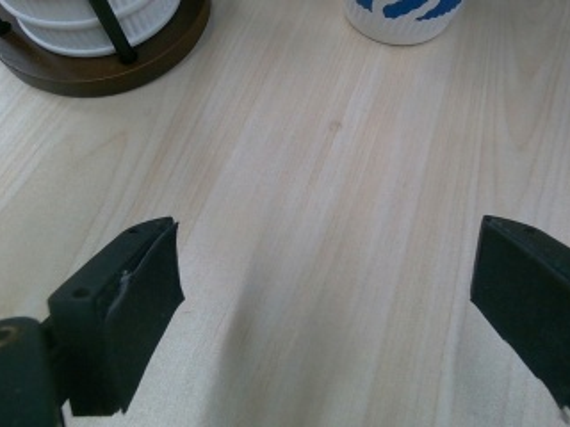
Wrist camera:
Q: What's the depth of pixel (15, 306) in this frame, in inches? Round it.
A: Looks like 6 in.
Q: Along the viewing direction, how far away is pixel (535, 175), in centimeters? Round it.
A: Roughly 16 cm from the viewpoint.
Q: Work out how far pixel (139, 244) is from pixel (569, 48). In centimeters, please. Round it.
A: Approximately 23 cm.
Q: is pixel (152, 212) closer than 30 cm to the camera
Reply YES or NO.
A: YES
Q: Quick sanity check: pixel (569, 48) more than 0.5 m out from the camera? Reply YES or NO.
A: NO
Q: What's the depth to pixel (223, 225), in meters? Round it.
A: 0.16 m from the camera.
